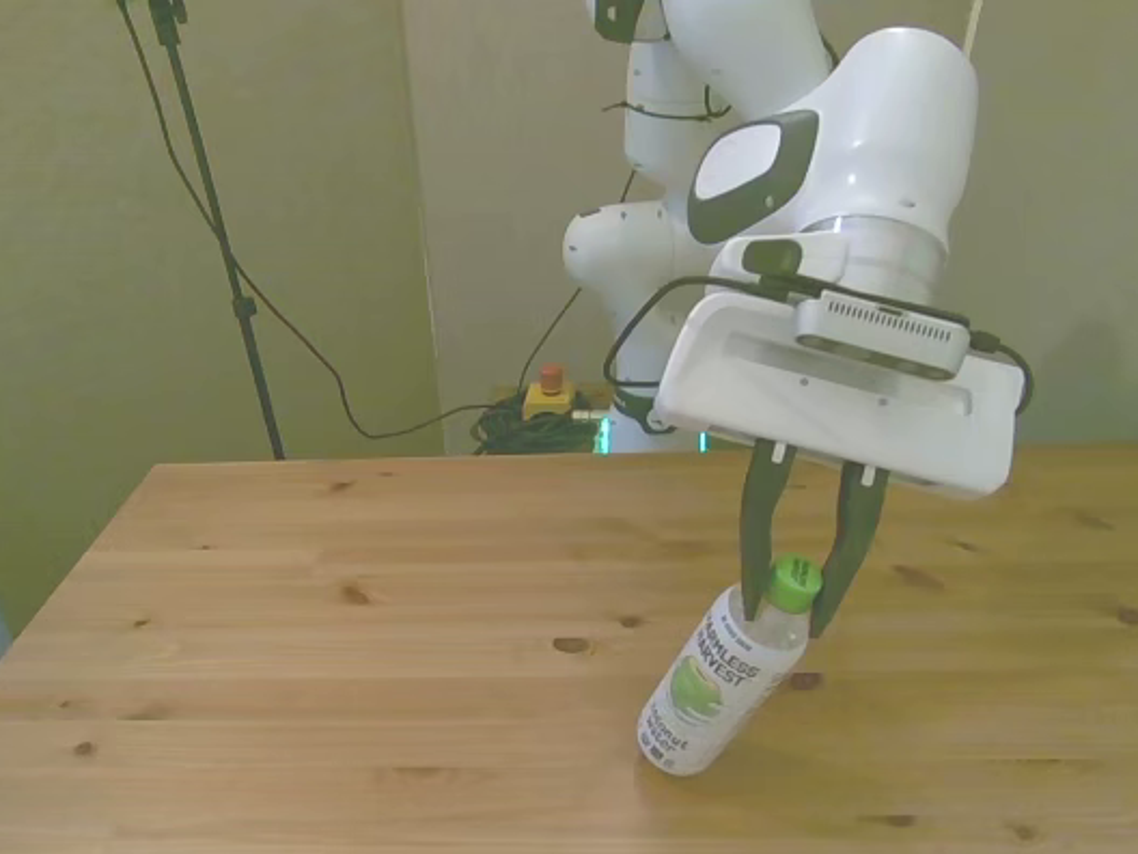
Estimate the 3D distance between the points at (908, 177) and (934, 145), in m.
0.022
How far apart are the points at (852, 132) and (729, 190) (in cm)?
7.7
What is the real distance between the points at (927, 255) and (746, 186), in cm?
11.7
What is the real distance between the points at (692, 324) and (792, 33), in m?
0.321
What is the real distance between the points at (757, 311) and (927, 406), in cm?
10.8
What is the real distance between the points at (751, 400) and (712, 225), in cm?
13.9
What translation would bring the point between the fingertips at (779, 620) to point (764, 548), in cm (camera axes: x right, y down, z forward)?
-1.0, -4.1, -0.7
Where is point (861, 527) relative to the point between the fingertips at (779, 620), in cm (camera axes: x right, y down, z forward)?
4.3, -5.3, -0.8
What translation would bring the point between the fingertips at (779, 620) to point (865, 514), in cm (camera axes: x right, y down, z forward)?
4.6, -6.0, -0.8
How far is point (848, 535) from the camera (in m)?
0.470
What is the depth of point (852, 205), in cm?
46.3
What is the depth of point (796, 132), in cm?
49.7
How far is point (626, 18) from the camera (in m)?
0.793
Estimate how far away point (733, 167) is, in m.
0.525
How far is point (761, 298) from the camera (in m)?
0.469
